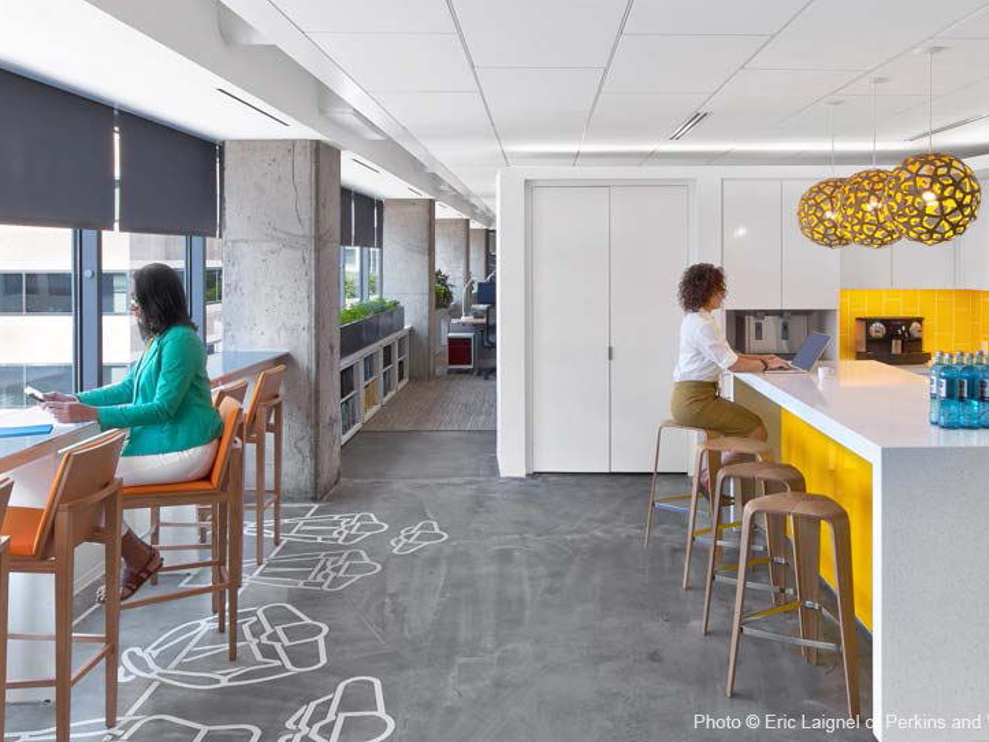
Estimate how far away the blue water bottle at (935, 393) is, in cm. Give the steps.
Edge pixels: (937, 352), (934, 426)
True size: about 26.2 cm
Size in pixels = sqrt((937 - 934)^2 + (426 - 352)^2) = 74 px
Focal length: about 860 px
Distance from the camera = focal length * true size / size in pixels = 860 * 26.2 / 74 = 304.5 cm
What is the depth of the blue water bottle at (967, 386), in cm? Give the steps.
Edge pixels: (966, 354), (971, 429)
True size: about 26.0 cm
Size in pixels = sqrt((971 - 966)^2 + (429 - 354)^2) = 75 px
Distance from the camera = focal length * true size / size in pixels = 860 * 26.0 / 75 = 298.1 cm
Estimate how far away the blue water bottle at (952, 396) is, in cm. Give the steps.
Edge pixels: (951, 354), (950, 429)
True size: about 26.2 cm
Size in pixels = sqrt((951 - 950)^2 + (429 - 354)^2) = 75 px
Distance from the camera = focal length * true size / size in pixels = 860 * 26.2 / 75 = 300.4 cm
